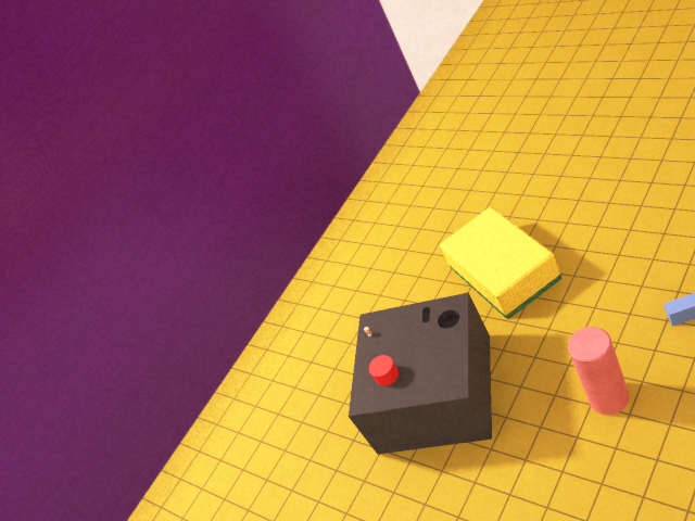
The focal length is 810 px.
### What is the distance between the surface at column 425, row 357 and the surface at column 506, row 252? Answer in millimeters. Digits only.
155

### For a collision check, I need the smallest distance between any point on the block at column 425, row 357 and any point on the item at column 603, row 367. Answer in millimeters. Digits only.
87

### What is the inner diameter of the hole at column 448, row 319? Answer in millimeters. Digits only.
21

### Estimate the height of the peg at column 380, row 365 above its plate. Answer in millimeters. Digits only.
15

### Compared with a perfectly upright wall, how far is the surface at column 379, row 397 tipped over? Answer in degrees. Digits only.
90

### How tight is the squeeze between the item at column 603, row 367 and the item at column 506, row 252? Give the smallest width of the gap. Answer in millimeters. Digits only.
118

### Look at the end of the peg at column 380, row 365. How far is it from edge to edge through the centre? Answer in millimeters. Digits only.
22

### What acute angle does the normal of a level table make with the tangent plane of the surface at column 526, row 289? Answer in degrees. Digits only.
0

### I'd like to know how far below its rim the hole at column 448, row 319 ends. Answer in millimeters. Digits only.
12

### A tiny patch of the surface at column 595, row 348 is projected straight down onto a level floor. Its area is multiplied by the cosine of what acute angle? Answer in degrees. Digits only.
0

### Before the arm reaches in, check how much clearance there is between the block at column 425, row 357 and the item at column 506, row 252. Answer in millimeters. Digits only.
24

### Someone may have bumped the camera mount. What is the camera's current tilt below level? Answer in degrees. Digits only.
40

